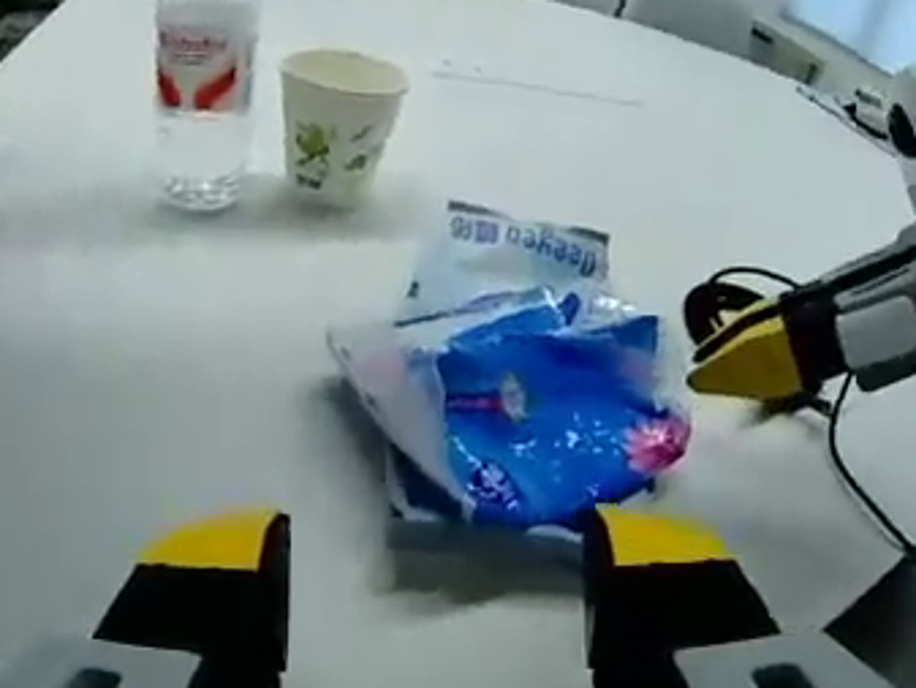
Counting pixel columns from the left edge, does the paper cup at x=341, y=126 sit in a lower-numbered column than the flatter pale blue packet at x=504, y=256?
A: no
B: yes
B
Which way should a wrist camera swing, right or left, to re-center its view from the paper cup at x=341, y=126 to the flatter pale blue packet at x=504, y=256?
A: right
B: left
A
